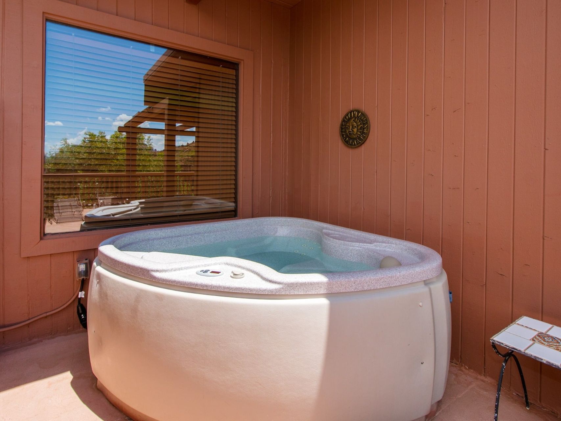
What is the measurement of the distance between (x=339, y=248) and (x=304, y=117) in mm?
1434

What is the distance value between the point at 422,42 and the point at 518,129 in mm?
807

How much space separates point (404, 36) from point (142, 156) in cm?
195

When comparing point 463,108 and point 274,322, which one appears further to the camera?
point 463,108

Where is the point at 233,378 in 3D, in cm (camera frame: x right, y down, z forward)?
(-16, 58, 120)

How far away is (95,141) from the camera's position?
2.31 m

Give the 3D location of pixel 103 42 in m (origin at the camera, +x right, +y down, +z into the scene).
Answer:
(-1.19, -1.13, 2.32)

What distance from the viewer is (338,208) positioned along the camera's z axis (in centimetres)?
275

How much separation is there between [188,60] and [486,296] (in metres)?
2.59

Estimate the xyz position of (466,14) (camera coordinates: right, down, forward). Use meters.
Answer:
(1.00, -1.05, 1.86)

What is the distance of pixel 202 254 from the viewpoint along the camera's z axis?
2261 millimetres

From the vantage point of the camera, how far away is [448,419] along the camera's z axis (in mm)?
1496

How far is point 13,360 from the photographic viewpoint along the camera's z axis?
191 centimetres

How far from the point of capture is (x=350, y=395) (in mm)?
1243

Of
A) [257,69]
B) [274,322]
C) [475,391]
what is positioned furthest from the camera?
[257,69]

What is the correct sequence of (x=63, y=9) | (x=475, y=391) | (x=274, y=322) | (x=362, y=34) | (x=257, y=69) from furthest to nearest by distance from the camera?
(x=257, y=69) > (x=362, y=34) > (x=63, y=9) > (x=475, y=391) > (x=274, y=322)

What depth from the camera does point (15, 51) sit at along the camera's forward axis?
1980mm

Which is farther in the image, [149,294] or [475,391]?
[475,391]

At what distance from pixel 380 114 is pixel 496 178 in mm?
873

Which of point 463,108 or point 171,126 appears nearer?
point 463,108

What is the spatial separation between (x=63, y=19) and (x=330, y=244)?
2168mm

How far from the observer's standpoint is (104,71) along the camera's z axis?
2.34 m

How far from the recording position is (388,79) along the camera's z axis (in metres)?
2.30
